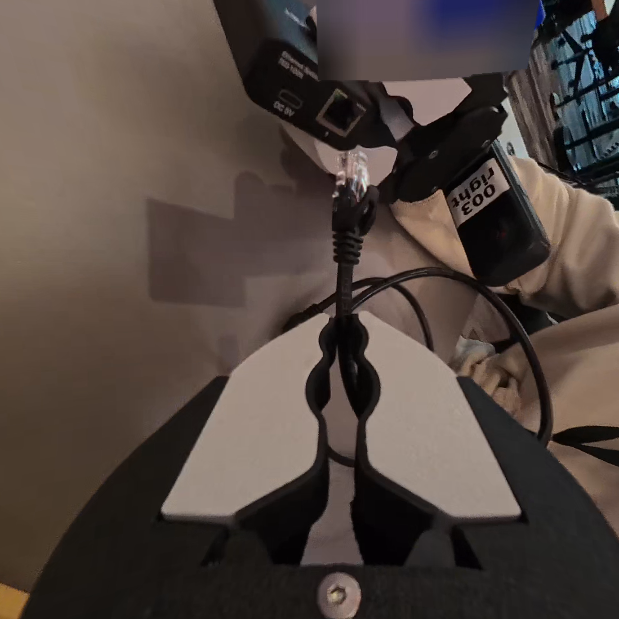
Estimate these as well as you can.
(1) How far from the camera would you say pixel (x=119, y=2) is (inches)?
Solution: 9.0in
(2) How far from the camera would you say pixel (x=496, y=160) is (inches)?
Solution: 9.1in
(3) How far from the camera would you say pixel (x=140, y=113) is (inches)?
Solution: 8.8in
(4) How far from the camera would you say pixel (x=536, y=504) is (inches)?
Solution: 2.3in
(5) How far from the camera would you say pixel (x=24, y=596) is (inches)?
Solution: 5.5in
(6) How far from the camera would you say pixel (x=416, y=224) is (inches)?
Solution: 14.0in
